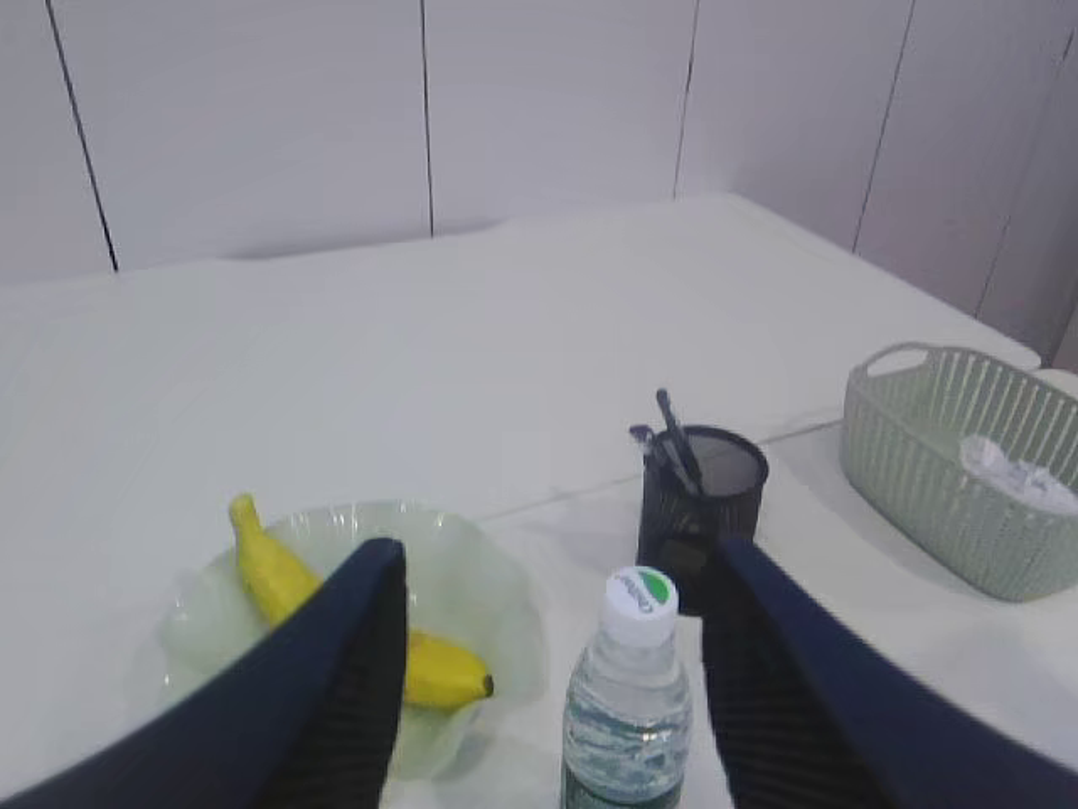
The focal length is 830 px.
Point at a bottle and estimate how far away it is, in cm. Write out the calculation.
Location: (627, 710)
Opposite edges: (567, 686), (688, 690)
Span in pixels = √((688 − 567)² + (690 − 686)²) = 121 px
Actual span ≈ 5.3 cm
Depth = focal length × actual span / span in pixels = 830 × 5.3 / 121 = 36.4 cm
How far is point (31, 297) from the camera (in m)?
0.964
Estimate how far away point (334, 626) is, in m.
0.091
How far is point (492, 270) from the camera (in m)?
1.070
